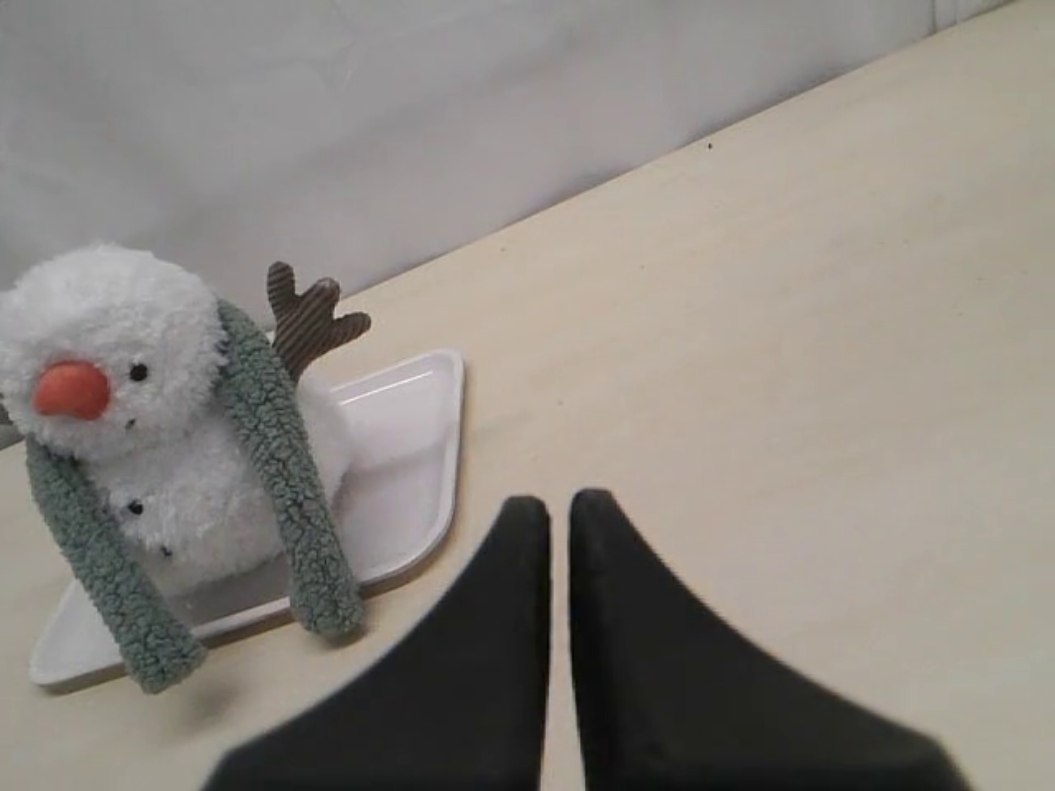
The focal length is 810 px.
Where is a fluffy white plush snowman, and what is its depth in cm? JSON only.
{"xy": [111, 333], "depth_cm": 36.1}
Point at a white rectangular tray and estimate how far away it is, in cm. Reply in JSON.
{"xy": [404, 411], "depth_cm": 52.6}
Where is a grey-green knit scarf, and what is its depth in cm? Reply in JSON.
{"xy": [159, 646], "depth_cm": 36.3}
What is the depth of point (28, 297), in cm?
36.9
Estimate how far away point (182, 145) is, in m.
0.649
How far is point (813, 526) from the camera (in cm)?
33.1
